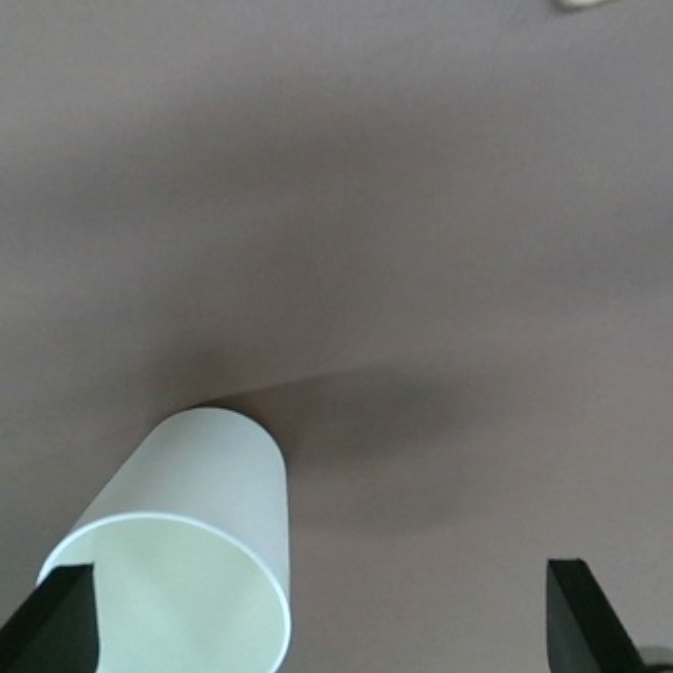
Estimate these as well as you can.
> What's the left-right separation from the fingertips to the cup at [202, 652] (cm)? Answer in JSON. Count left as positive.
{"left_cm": 4.3}
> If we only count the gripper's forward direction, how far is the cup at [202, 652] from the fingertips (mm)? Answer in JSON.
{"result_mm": 74}
